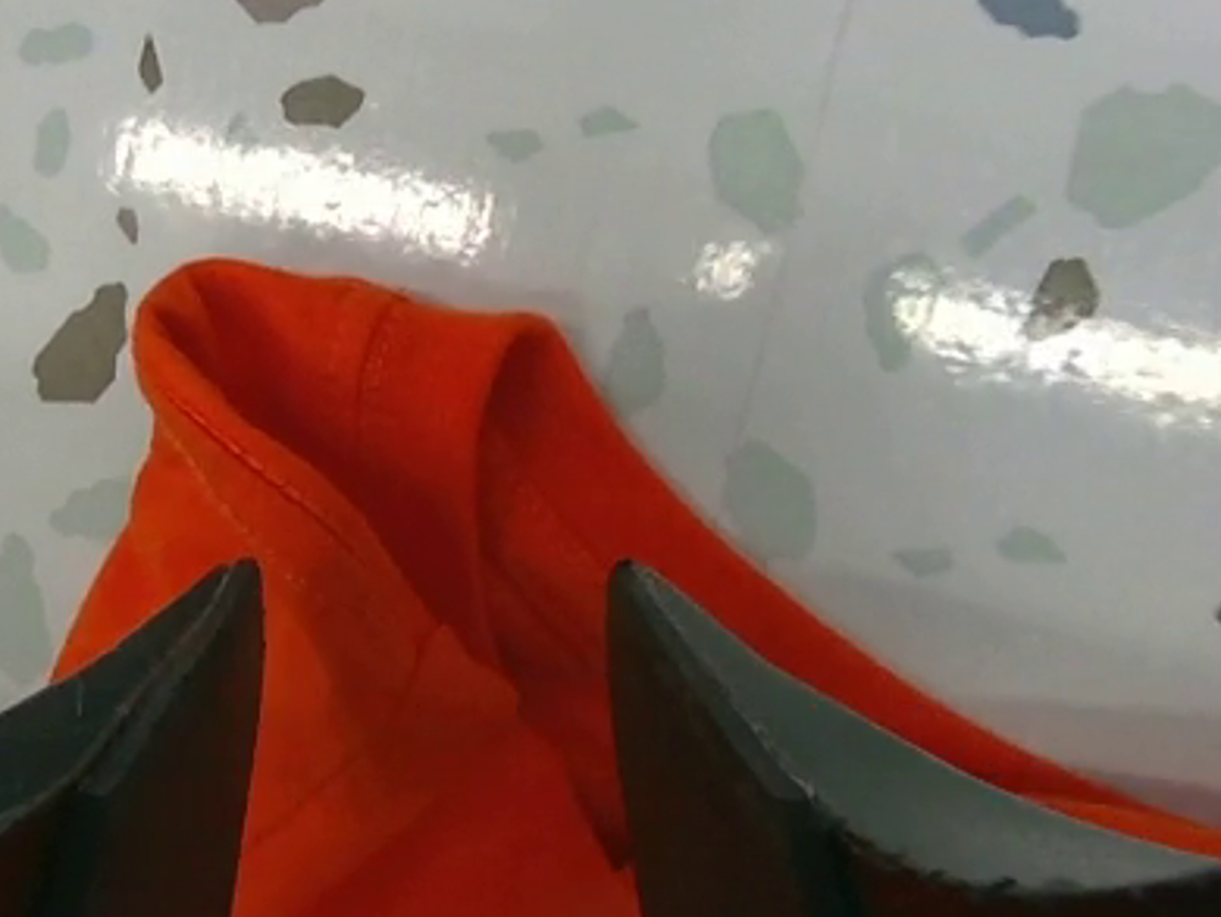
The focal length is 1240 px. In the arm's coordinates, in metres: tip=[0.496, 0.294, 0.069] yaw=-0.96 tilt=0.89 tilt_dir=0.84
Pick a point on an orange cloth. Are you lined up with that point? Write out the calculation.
Orange cloth: at (421, 467)
Spot straight below the gripper: (508, 559)
Error right in the picture ≈ -0.012 m
Error up in the picture ≈ 0.014 m
Picture right, in the arm's axes = (cos(yaw), sin(yaw)) = (cos(-0.96), sin(-0.96)) = (0.574, -0.819)
Picture up, in the arm's axes = (-sin(yaw), cos(yaw)) = (0.819, 0.574)
Move = error right × picture right + error up × picture up = -0.012 × (0.574, -0.819) + 0.014 × (0.819, 0.574) = (0.005, 0.018) m
Target = tip + move = (0.496, 0.294) + (0.005, 0.018) = (0.501, 0.312) m
Distance to move = √(0.005² + 0.018²) = 0.019 m
Lined up (within 0.02 m)? 0.019 < 0.02, so yes
